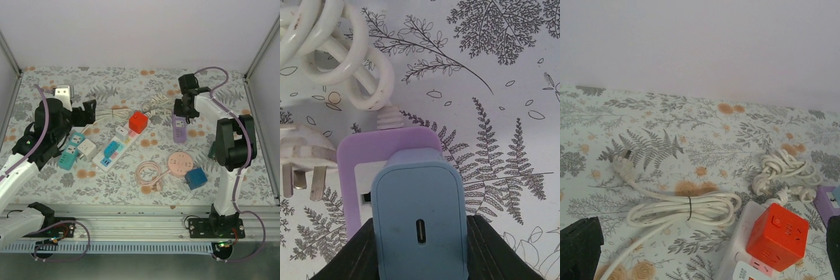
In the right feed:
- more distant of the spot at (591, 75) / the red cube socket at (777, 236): spot at (591, 75)
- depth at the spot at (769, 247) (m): 0.329
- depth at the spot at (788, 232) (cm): 33.4
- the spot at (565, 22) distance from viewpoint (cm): 44.1
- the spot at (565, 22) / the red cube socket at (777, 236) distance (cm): 48.4
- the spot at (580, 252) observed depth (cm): 8.3
